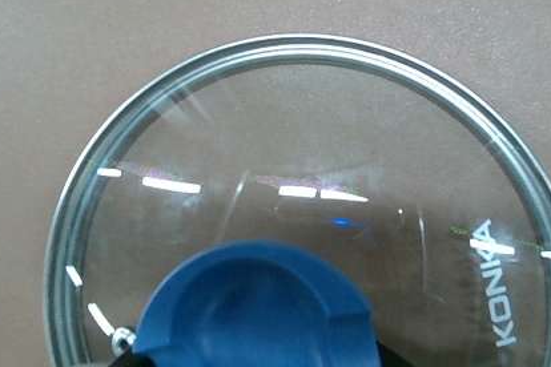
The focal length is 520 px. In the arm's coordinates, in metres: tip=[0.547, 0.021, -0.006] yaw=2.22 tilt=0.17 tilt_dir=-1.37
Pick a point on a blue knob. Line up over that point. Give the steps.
Blue knob: pixel (257, 349)
Going straight down, the gripper lands at: (271, 333)
Error right in the picture ≈ 0.008 m, after correcting for the viewing angle (in raw pixels, the point is left of the landing spot)
Error up in the picture ≈ 0.015 m, after correcting for the viewing angle (in raw pixels, the point is below the landing spot)
Picture right, in the arm's axes = (cos(yaw), sin(yaw)) = (cos(2.22), sin(2.22)) = (-0.605, 0.797)
Picture up, in the arm's axes = (-sin(yaw), cos(yaw)) = (-0.797, -0.605)
Move = error right * picture right + error up * picture up = 0.008 * (-0.605, 0.797) + 0.015 * (-0.797, -0.605) = (-0.017, -0.003) m
Goal = tip + move = (0.547, 0.021) + (-0.017, -0.003) = (0.530, 0.018) m
Distance to move = sqrt((-0.017)^2 + (-0.003)^2) = 0.017 m
Already lined up (within 0.02 m)? 0.017 < 0.02, so yes
